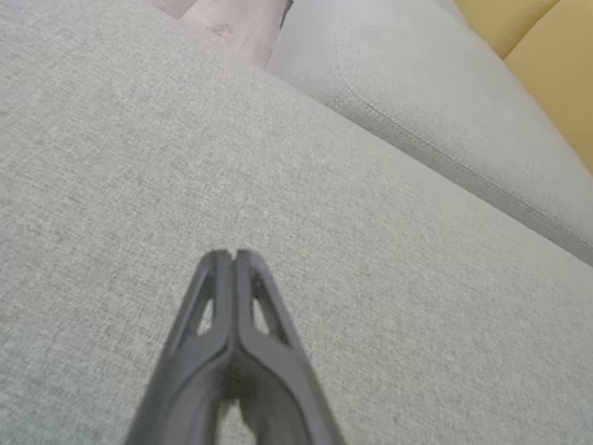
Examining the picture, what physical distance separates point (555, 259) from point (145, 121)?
342 mm

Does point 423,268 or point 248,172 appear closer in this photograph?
point 248,172

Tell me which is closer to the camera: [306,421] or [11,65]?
[306,421]

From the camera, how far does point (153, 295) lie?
0.576 ft

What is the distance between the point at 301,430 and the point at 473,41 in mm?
1328

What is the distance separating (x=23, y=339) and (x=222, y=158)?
141 mm

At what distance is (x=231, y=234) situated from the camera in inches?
8.65

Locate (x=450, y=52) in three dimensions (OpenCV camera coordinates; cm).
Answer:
(26.4, -29.5, 94.8)

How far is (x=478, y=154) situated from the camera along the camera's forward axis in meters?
0.67

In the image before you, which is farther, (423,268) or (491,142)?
(491,142)

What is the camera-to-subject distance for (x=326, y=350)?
203mm

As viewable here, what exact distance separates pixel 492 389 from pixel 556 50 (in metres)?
1.38

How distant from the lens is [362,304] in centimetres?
23.5

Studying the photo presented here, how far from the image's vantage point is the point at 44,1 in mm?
290

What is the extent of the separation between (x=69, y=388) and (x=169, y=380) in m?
0.09

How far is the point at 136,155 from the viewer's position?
0.22 metres

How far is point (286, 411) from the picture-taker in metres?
0.07

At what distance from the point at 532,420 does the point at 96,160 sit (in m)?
0.22

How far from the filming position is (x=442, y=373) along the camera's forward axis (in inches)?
9.12

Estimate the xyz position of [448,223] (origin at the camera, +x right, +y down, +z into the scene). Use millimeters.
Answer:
(97, 1, 355)

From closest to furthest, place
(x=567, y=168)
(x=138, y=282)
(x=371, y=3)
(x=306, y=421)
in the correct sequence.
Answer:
(x=306, y=421), (x=138, y=282), (x=567, y=168), (x=371, y=3)

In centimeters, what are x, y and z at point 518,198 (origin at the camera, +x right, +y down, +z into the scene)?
(26.7, -2.9, 67.5)

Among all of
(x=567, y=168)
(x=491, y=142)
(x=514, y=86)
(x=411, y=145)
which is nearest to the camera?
(x=411, y=145)
